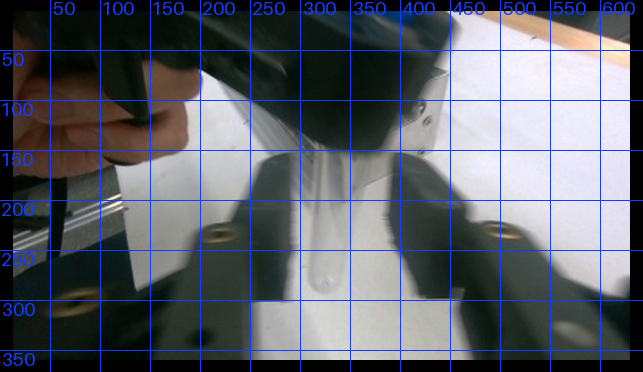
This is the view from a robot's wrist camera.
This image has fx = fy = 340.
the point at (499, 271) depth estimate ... 0.062 m
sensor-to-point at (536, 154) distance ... 0.274 m
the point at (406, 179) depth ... 0.094 m
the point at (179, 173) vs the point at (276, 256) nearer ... The point at (276, 256)
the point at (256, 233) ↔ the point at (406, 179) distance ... 0.044 m
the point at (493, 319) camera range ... 0.061 m
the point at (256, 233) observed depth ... 0.078 m
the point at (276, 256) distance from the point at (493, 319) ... 0.047 m
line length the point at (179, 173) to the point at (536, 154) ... 0.304 m
